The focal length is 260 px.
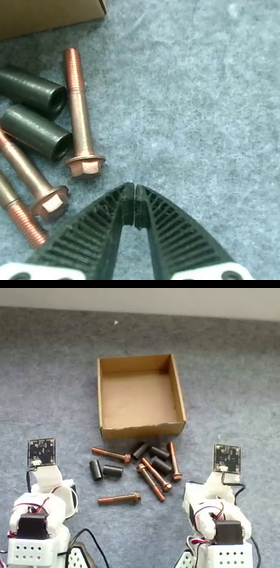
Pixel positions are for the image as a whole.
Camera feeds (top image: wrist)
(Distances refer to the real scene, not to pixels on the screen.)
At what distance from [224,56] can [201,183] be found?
7.1 centimetres

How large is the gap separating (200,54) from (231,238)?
0.326 feet

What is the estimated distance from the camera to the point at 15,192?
0.470 feet

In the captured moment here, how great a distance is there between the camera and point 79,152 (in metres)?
0.14

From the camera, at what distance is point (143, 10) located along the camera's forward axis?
0.15 m

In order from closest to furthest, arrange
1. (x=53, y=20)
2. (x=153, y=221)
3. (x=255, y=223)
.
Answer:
(x=153, y=221), (x=255, y=223), (x=53, y=20)

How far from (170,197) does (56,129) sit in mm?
68

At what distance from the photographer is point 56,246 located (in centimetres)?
8.6

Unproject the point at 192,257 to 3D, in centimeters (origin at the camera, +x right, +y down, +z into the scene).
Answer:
(1.6, 3.6, 8.1)

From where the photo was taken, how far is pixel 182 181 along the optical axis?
0.451 ft

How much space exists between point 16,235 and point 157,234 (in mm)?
92

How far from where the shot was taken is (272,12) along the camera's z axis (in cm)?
14.4

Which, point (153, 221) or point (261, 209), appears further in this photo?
point (261, 209)

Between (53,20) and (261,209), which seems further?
(53,20)

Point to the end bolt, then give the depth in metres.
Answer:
(78, 105), 0.142 metres

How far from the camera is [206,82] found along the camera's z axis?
0.470 ft

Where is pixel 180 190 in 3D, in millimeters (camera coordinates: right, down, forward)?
(22, 26, 137)

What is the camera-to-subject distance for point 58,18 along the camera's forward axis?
152 millimetres
